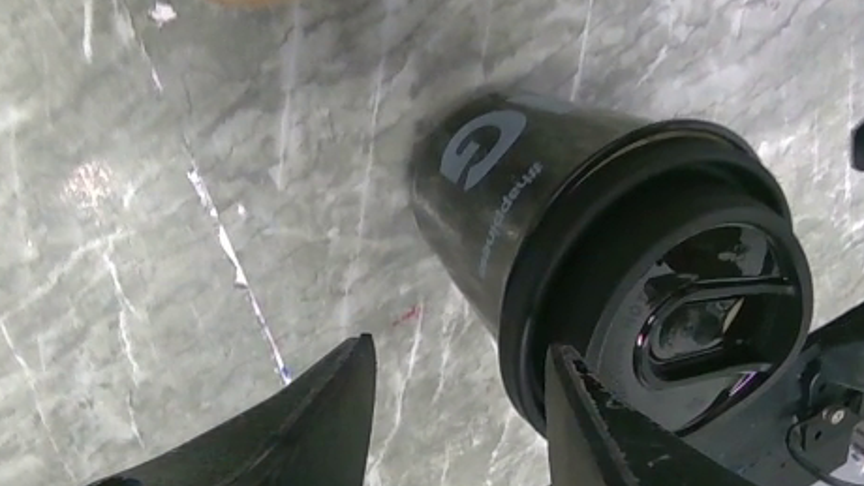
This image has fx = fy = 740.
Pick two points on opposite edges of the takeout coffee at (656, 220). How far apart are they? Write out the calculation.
True span: about 7.9 cm
Edge pixels: (479, 315), (761, 165)
Apparent span = sqrt((761 - 479)^2 + (315 - 165)^2) = 319 px
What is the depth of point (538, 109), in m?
0.213
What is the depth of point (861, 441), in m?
0.498
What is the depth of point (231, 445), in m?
0.090
